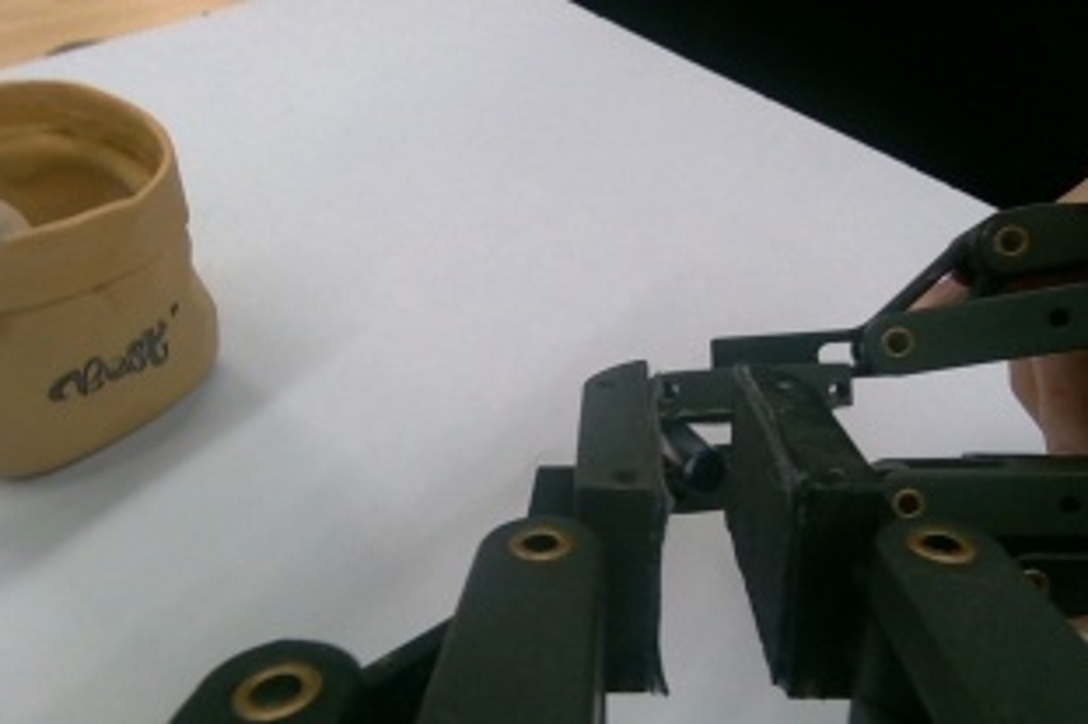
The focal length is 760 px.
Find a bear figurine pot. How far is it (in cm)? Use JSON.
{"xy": [47, 341], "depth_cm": 18.5}
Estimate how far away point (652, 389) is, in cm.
10.9
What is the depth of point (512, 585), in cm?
6.9
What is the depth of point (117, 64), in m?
0.347
